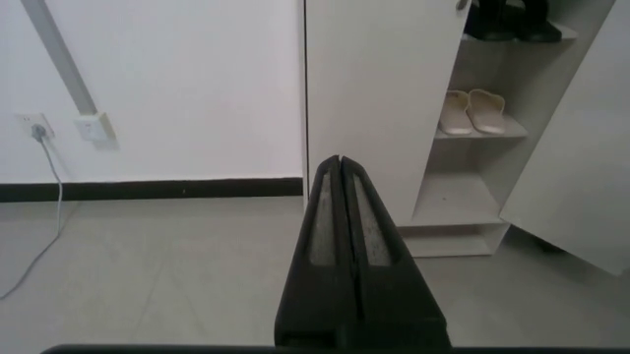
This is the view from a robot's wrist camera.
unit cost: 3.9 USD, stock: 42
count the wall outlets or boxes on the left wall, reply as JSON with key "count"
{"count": 2}
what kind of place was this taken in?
It's an indoor room with a pale floor and white walls.
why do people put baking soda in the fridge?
It helps absorb unpleasant odors.
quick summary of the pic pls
A black gripper points toward a white cabinet with an open door and footwear on its shelves, next to a white wall with a cable plugged in.
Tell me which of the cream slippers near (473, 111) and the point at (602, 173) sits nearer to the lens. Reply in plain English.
Looks like the point at (602, 173).
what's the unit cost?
3.9 USD
